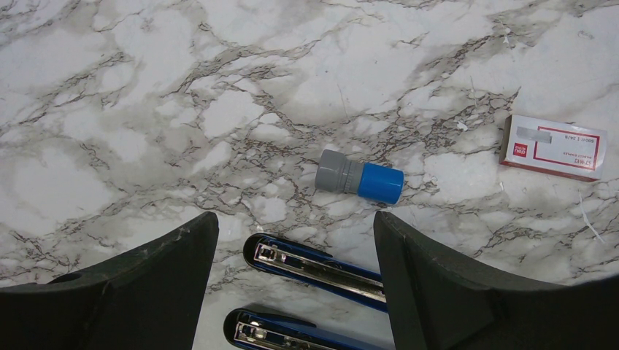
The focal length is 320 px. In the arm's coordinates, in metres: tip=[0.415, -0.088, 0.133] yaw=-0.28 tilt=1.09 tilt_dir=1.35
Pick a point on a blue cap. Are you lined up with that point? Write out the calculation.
Blue cap: at (381, 184)
Where the gripper would land if lowered vertically: (319, 231)
Error right in the image ≈ 0.049 m
Error up in the image ≈ 0.032 m
Image right, in the arm's axes = (cos(yaw), sin(yaw)) = (cos(-0.28), sin(-0.28)) = (0.961, -0.276)
Image up, in the arm's axes = (-sin(yaw), cos(yaw)) = (0.276, 0.961)
Move = error right * image right + error up * image up = 0.049 * (0.961, -0.276) + 0.032 * (0.276, 0.961) = (0.056, 0.017) m
New position = tip + move = (0.415, -0.088) + (0.056, 0.017) = (0.471, -0.071) m
Distance to move = sqrt(0.056^2 + 0.017^2) = 0.059 m
Lined up (within 0.02 m)? 0.059 >= 0.02, so no
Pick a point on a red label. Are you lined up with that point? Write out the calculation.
Red label: at (519, 147)
Where the gripper would land if lowered vertically: (319, 231)
Error right in the image ≈ 0.158 m
Error up in the image ≈ 0.060 m
Image right, in the arm's axes = (cos(yaw), sin(yaw)) = (cos(-0.28), sin(-0.28)) = (0.961, -0.276)
Image up, in the arm's axes = (-sin(yaw), cos(yaw)) = (0.276, 0.961)
Move = error right * image right + error up * image up = 0.158 * (0.961, -0.276) + 0.060 * (0.276, 0.961) = (0.168, 0.014) m
New position = tip + move = (0.415, -0.088) + (0.168, 0.014) = (0.583, -0.074) m
Distance to move = sqrt(0.168^2 + 0.014^2) = 0.169 m
Lined up (within 0.02 m)? 0.169 >= 0.02, so no
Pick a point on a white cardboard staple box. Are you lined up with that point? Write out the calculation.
White cardboard staple box: at (551, 147)
Where the gripper would land if lowered vertically: (319, 231)
Error right in the image ≈ 0.181 m
Error up in the image ≈ 0.059 m
Image right, in the arm's axes = (cos(yaw), sin(yaw)) = (cos(-0.28), sin(-0.28)) = (0.961, -0.276)
Image up, in the arm's axes = (-sin(yaw), cos(yaw)) = (0.276, 0.961)
Move = error right * image right + error up * image up = 0.181 * (0.961, -0.276) + 0.059 * (0.276, 0.961) = (0.190, 0.007) m
New position = tip + move = (0.415, -0.088) + (0.190, 0.007) = (0.605, -0.081) m
Distance to move = sqrt(0.190^2 + 0.007^2) = 0.190 m
Lined up (within 0.02 m)? 0.190 >= 0.02, so no
